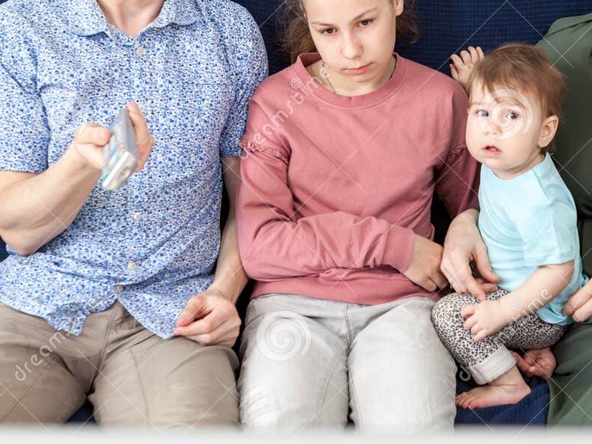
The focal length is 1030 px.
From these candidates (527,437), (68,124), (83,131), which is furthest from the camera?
(68,124)

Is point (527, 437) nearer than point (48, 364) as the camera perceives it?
Yes

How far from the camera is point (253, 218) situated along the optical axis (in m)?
1.84

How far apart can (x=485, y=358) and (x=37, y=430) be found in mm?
1277

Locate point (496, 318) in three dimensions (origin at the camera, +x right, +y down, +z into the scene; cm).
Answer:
(33, 16, 168)

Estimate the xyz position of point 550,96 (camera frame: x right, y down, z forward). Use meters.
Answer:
(0.42, -0.21, 1.68)

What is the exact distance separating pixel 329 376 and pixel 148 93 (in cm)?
57

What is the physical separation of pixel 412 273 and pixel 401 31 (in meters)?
0.51

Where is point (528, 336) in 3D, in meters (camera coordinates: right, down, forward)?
(0.40, 0.20, 1.75)

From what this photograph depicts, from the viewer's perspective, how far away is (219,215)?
6.39ft

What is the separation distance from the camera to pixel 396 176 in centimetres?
184

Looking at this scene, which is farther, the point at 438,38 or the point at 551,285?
the point at 438,38

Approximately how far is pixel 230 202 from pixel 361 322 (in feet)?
1.25

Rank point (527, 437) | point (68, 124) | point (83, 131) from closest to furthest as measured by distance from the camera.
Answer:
point (527, 437) < point (83, 131) < point (68, 124)

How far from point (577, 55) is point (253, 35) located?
0.59m

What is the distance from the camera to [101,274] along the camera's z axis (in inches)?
70.7

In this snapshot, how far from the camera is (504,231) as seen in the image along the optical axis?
1.74 m

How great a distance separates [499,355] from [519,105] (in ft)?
1.38

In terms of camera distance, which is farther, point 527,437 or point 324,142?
point 324,142

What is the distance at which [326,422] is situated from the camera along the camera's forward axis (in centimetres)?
163

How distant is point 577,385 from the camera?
171 cm

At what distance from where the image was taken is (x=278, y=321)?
1770 mm

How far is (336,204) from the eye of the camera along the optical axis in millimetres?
1864
